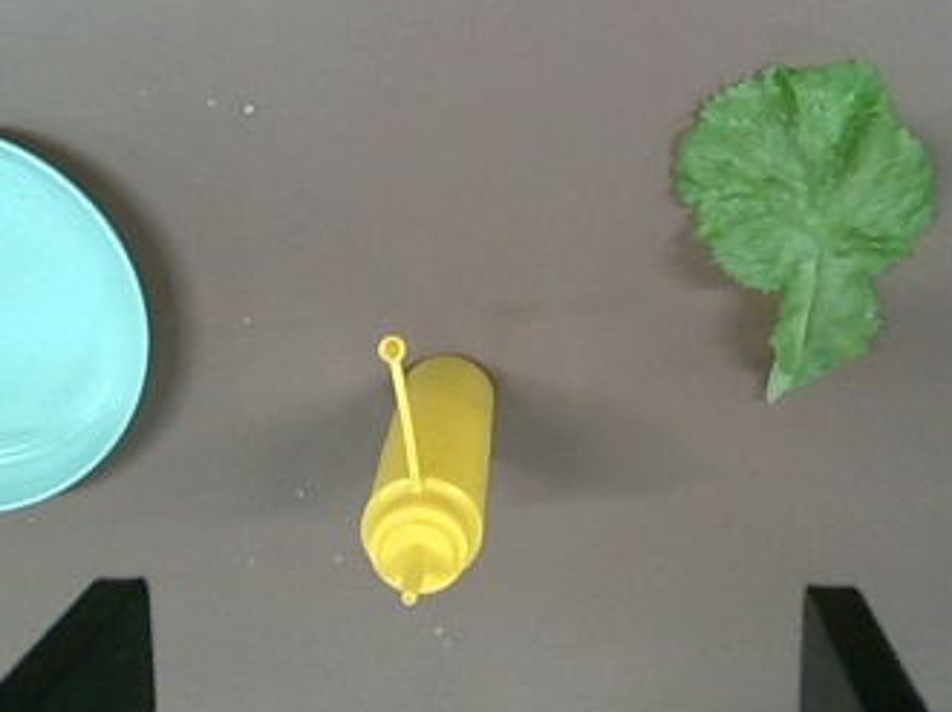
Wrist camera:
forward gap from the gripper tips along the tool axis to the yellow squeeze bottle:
27 centimetres
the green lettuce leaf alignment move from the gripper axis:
right 13 centimetres, up 2 centimetres
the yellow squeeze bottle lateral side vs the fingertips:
left
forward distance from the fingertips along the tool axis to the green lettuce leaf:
38 centimetres
